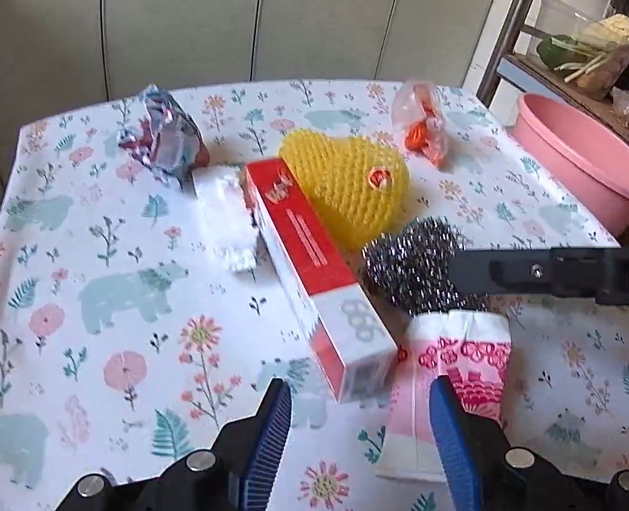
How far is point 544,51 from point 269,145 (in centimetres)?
61.1

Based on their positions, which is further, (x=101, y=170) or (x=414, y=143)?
(x=414, y=143)

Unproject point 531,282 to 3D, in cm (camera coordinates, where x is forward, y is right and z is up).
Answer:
(13.8, 8.7, -1.0)

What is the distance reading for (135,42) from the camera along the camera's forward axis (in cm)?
79.0

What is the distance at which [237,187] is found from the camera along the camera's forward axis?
0.801ft

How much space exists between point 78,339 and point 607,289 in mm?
236

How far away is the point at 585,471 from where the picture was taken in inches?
5.55

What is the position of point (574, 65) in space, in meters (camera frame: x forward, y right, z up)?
(0.537, 0.464, 0.373)

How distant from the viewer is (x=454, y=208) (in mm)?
289

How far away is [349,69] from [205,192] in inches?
39.86

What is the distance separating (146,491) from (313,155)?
0.24 meters

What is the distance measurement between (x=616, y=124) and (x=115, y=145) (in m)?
0.71

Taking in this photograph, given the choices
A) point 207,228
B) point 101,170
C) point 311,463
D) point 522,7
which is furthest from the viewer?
point 522,7

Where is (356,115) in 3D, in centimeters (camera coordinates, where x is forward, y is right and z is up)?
(37.1, 3.9, 14.2)

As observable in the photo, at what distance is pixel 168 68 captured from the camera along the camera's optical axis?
34.74 inches

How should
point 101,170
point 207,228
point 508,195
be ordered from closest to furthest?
point 207,228
point 101,170
point 508,195

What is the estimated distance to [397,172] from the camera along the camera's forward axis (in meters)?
0.25

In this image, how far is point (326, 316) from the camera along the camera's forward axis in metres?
0.15

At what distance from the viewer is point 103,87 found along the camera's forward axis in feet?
2.74

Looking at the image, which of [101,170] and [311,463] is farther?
[101,170]

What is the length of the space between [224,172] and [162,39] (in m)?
0.81

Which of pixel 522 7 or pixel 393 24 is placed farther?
pixel 393 24

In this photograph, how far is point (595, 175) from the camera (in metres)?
0.32
